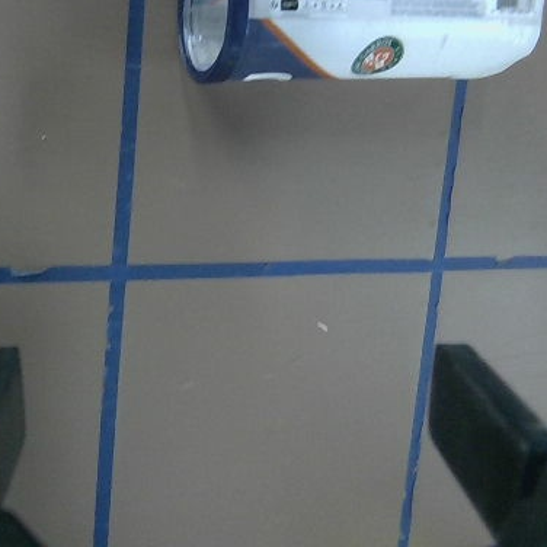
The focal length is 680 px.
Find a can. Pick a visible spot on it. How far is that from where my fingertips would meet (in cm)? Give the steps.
Where the fingertips would meet: at (225, 360), depth ≈ 15.9 cm
Can: at (285, 9), depth ≈ 34.1 cm
Ahead = object depth − fingertip depth = 34.1 − 15.9 = 18.2 cm
Right of the fingertips ≈ 4.4 cm
Down from the fingertips ≈ -13.2 cm
Total distance = √(ahead² + right² + down²) = √(18.2² + 4.4² + (-13.2)²) = 22.9 cm
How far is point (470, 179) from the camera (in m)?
0.49
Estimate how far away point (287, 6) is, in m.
0.34
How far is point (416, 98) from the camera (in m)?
0.46
